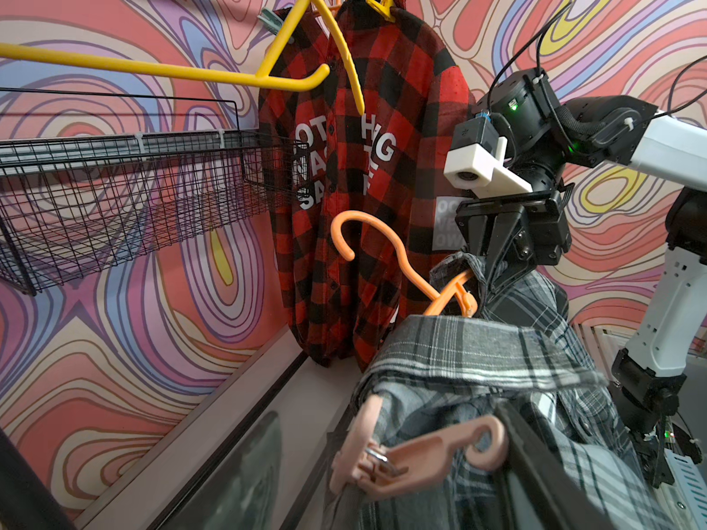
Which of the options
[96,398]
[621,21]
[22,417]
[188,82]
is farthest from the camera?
[621,21]

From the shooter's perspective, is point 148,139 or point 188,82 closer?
point 148,139

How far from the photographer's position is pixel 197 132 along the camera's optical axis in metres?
0.476

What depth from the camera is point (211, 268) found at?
1.990 ft

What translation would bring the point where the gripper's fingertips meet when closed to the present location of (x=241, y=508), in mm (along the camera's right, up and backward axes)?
(-36, -10, 16)

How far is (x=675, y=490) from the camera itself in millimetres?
430

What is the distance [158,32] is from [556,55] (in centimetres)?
74.5

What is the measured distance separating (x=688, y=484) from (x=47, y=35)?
104.7 cm

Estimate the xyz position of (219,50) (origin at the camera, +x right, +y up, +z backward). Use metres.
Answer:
(-0.235, 0.358, -0.541)

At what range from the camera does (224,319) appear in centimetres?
65.3

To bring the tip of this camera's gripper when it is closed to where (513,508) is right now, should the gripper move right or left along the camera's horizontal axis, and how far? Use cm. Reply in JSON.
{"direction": "right", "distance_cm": 3.4}

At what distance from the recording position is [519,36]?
615mm

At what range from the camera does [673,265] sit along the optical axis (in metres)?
0.395

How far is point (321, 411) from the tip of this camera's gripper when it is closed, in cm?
52.5

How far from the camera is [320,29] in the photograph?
0.435 metres

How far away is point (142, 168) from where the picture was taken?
0.455 meters

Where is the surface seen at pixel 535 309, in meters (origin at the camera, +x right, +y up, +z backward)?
(0.179, -0.041, -0.279)

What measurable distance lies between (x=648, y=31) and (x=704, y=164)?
1.395 ft

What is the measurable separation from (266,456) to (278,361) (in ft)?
2.076

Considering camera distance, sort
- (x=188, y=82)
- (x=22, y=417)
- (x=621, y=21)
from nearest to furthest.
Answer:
1. (x=22, y=417)
2. (x=188, y=82)
3. (x=621, y=21)

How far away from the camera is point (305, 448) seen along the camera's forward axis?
1.688ft

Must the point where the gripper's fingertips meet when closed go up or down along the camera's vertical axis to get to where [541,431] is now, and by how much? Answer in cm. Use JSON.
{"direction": "down", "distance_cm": 2.0}

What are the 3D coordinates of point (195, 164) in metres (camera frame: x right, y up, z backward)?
(-0.268, 0.161, -0.524)

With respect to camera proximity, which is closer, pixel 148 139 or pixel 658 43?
pixel 148 139

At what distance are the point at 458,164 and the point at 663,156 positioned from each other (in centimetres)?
26.2

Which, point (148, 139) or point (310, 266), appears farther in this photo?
point (310, 266)

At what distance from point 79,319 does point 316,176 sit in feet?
1.296
